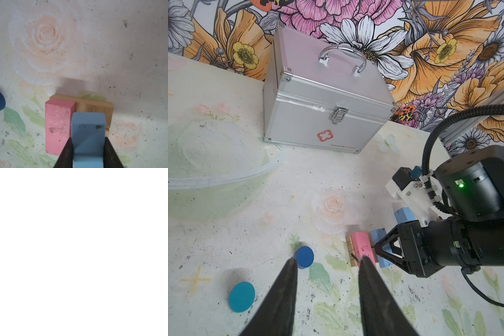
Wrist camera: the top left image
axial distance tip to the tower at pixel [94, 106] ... 0.024 m
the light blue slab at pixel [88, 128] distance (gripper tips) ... 0.028 m
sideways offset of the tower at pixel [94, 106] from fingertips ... 0.009 m right
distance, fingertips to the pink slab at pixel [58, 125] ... 0.034 m
